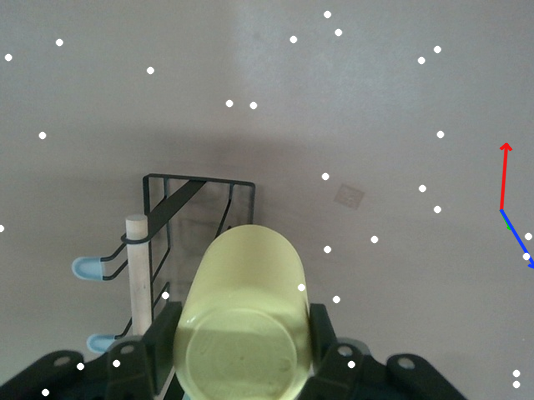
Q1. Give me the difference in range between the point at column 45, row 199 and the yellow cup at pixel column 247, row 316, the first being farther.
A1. 27 cm

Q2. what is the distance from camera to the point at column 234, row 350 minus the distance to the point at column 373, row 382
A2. 3 cm

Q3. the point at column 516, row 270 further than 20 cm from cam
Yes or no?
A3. yes

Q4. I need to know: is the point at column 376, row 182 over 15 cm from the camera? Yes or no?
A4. yes

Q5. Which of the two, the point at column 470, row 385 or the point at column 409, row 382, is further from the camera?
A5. the point at column 470, row 385

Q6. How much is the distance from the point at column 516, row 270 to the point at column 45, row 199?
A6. 58 cm

